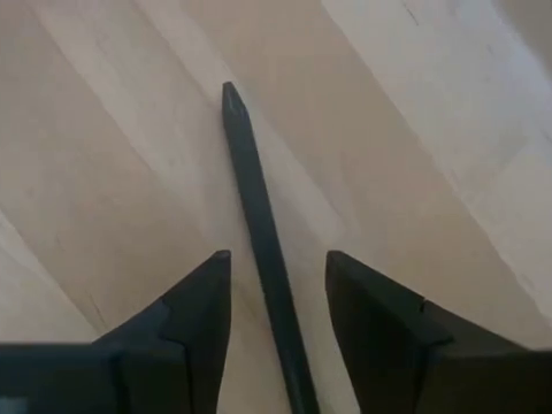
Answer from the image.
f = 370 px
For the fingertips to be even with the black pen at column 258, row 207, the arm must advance 3 centimeters.
